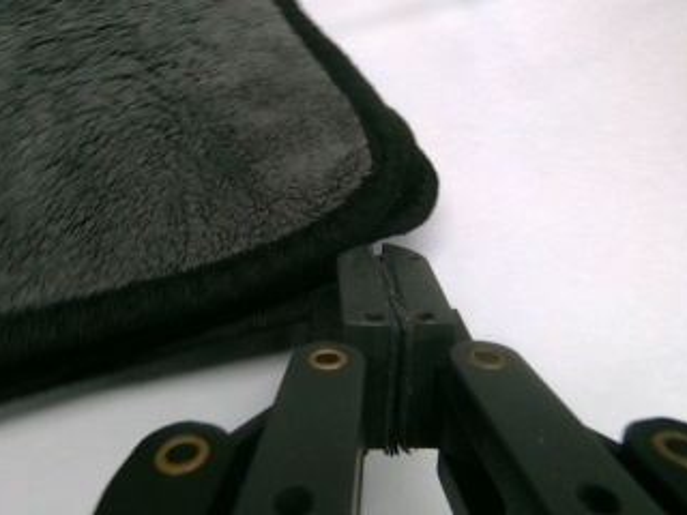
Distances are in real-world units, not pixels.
1. Let me check the distance from pixel column 673, row 277 to pixel column 359, row 181.
4.6 in.
2. Let me know the depth of pixel column 303, row 112.
5.7 in.
3. For my depth test, please say which of pixel column 275, row 385 and pixel column 673, row 277 is the farther object.
Pixel column 673, row 277.
4. Pixel column 359, row 181 — depth?
4.7 in.
5. When you look at this picture and think about how far things are from the camera, which would you say is nearer, pixel column 50, row 286 or pixel column 481, row 129?
Pixel column 50, row 286.
6. Give me the direct distance from pixel column 481, row 129 to pixel column 275, row 385.
4.8 in.
